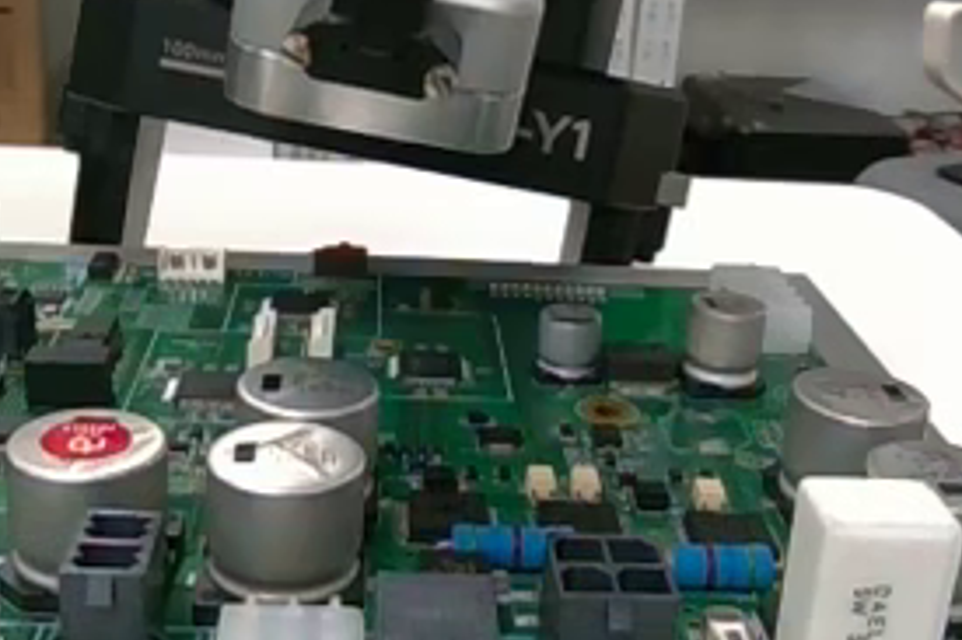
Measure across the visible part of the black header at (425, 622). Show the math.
True size: about 1.2 cm
Edge pixels: (372, 622), (498, 622)
Size in the image = 498 - 372 = 126 px
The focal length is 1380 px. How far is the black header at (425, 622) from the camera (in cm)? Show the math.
Depth = focal length * true size / size in the image = 1380 * 1.2 / 126 = 13.1 cm
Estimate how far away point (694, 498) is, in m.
0.196
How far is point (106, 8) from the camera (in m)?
0.253
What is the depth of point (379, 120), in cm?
17.8
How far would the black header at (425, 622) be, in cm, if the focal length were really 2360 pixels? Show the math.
Depth = focal length * true size / size in the image = 2360 * 1.2 / 126 = 22.5 cm
